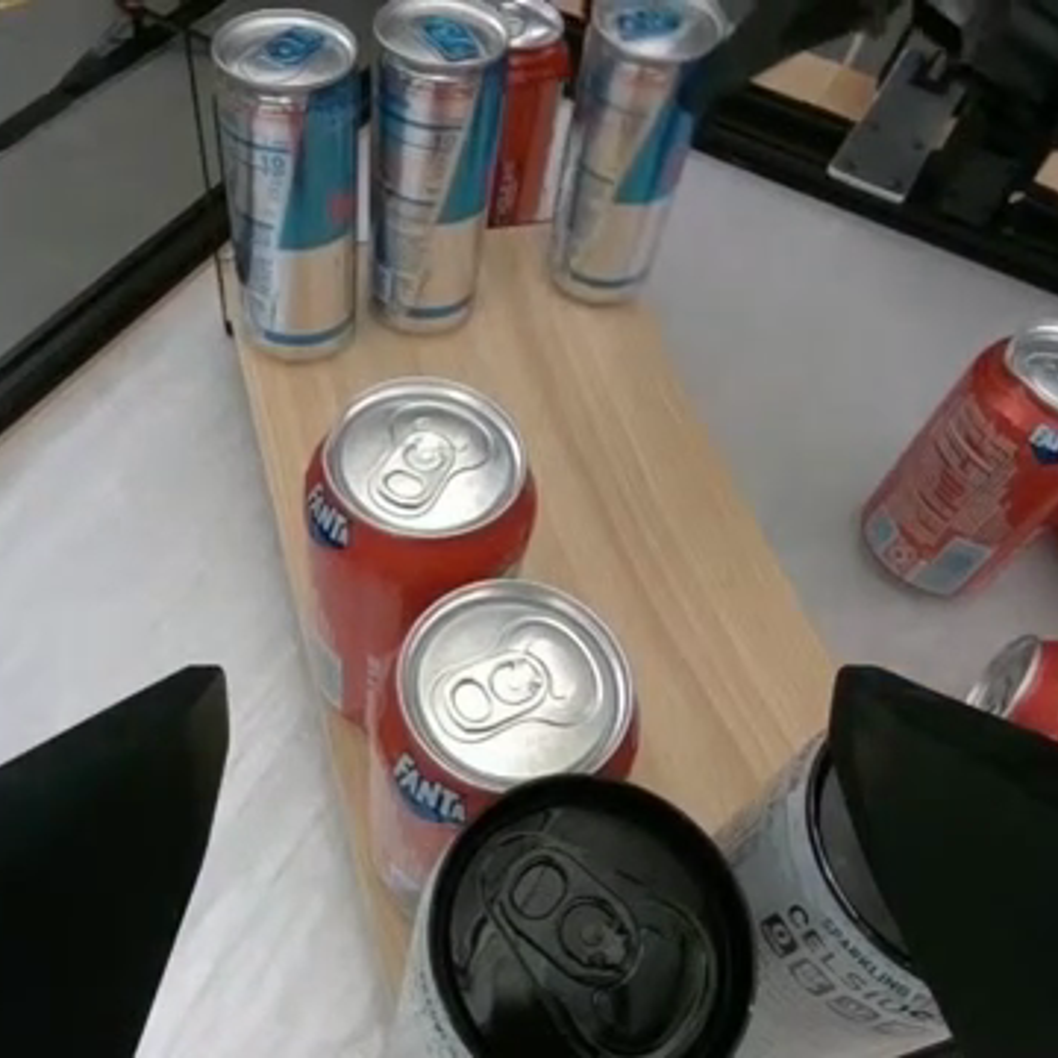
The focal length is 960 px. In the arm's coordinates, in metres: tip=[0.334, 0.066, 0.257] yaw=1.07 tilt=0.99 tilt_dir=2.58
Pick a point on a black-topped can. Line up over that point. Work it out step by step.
Black-topped can: pixel (580, 918)
Where the gripper would land: (459, 875)
Gap right in the picture ≈ 0.020 m
Gap up in the picture ≈ -0.006 m
Picture right, in the arm's axes = (cos(yaw), sin(yaw)) = (cos(1.07), sin(1.07)) = (0.480, 0.877)
Picture up, in the arm's axes = (-sin(yaw), cos(yaw)) = (-0.877, 0.480)
Move = gap right × picture right + gap up × picture up = 0.020 × (0.480, 0.877) + (-0.006) × (-0.877, 0.480) = (0.015, 0.015) m
Target = tip + move = (0.334, 0.066) + (0.015, 0.015) = (0.349, 0.081) m
Length of the move = √(0.015² + 0.015²) = 0.021 m
Lined up before moving (within 0.02 m)? 0.021 ≥ 0.02, so no
